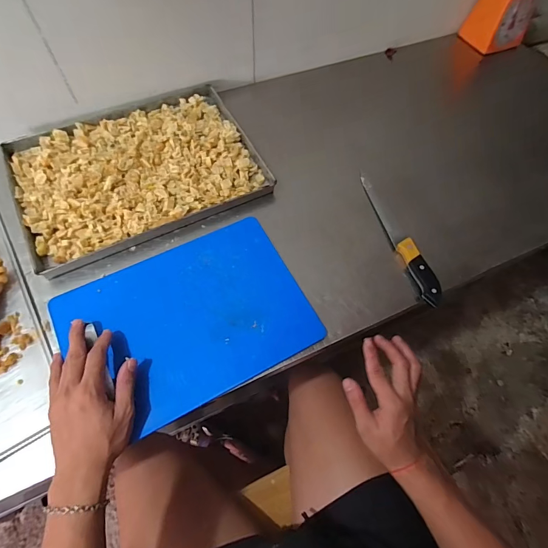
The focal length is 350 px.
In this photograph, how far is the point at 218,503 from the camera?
23.63 inches

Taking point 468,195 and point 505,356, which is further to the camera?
point 505,356

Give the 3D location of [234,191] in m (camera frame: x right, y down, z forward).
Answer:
(-0.071, -0.147, 0.613)

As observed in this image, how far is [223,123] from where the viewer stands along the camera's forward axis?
26.90 inches

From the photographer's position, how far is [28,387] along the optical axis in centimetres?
45.8

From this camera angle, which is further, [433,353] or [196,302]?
[433,353]

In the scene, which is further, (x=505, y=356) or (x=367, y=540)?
(x=505, y=356)

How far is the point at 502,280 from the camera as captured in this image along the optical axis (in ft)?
4.706

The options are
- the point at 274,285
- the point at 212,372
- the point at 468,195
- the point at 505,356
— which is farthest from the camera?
the point at 505,356

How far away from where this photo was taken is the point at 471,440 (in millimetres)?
1213

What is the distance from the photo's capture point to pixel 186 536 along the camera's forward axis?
1.792 feet

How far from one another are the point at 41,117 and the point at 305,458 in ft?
2.607

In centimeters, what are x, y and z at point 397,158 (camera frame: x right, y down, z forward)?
(25.2, -23.7, 70.8)

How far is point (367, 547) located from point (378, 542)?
0.019 meters

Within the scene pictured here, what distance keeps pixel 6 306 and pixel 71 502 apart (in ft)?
0.987

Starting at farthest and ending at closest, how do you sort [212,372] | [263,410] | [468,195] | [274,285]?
[263,410], [468,195], [274,285], [212,372]

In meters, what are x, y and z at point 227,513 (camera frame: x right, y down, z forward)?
(-0.080, 0.410, 0.593)

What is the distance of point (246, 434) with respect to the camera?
1.083 meters

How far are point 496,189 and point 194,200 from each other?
23.25 inches

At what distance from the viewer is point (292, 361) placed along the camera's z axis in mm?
494

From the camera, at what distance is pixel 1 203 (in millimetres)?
595

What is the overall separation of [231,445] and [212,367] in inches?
27.69

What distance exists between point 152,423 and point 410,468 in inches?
13.56
